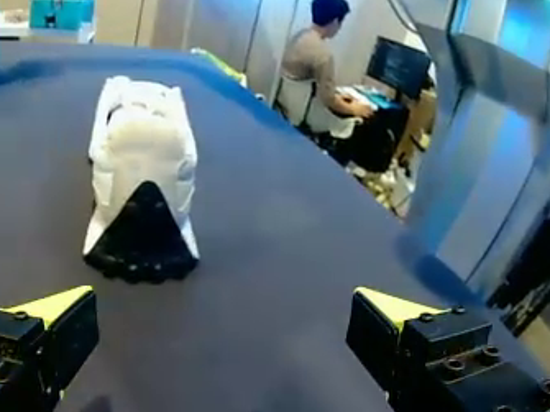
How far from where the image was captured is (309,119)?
213.8 cm

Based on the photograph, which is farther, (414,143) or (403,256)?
(414,143)

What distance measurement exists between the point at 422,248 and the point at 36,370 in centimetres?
42.4

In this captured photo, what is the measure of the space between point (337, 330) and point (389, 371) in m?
0.191

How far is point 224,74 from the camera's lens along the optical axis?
91.2 centimetres

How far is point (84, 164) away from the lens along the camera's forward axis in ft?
1.173

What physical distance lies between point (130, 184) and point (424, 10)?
2.214 ft

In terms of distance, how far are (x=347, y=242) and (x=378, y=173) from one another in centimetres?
247.2

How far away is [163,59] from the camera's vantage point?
909 mm

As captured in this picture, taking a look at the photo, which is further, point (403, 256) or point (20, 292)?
point (403, 256)

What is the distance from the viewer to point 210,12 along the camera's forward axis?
204.3cm

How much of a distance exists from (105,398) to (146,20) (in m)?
2.452

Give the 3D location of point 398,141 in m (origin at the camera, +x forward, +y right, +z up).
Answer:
(2.636, 0.998, 0.485)

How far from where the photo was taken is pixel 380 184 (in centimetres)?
253.9

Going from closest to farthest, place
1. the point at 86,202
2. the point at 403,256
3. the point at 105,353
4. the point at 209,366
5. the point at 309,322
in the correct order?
the point at 105,353, the point at 209,366, the point at 309,322, the point at 86,202, the point at 403,256

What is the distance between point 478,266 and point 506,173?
0.719 feet

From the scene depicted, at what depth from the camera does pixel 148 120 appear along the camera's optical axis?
209 millimetres

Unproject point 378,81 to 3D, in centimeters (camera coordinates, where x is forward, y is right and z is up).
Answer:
(262.8, 87.2, 98.7)

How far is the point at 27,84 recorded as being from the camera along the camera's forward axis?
1.658 ft

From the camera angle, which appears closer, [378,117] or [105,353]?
[105,353]

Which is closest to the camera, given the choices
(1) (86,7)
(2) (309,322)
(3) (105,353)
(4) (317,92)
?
(3) (105,353)

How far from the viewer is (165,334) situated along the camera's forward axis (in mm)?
221

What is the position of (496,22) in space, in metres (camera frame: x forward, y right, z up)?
(0.407, 0.363, 0.267)
